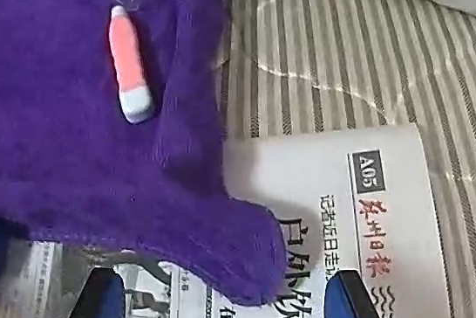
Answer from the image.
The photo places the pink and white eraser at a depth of 10.6 inches.
